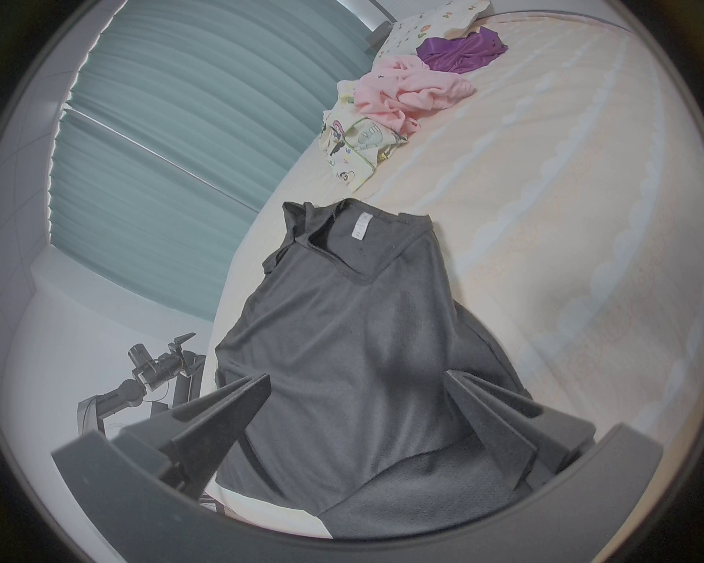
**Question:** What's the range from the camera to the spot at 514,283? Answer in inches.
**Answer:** 3.6 inches

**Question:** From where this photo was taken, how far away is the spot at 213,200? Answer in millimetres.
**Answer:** 1299 millimetres

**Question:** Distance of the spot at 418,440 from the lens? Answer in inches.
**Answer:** 3.5 inches

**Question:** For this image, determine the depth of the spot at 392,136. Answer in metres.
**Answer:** 0.227 metres

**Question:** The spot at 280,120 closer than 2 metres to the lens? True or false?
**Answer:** true

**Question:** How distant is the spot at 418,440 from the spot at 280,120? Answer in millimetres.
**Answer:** 1687 millimetres

